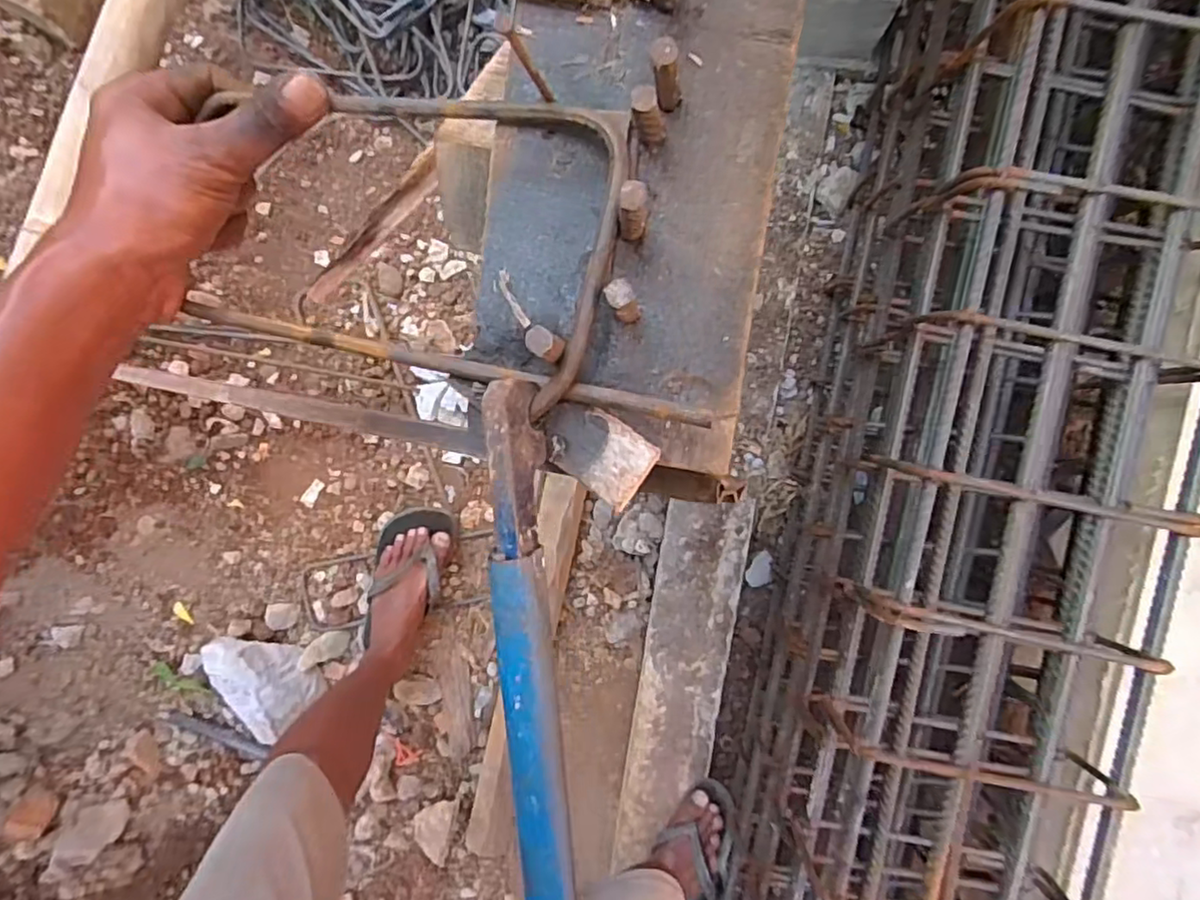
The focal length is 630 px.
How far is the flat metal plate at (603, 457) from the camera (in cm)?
26.6
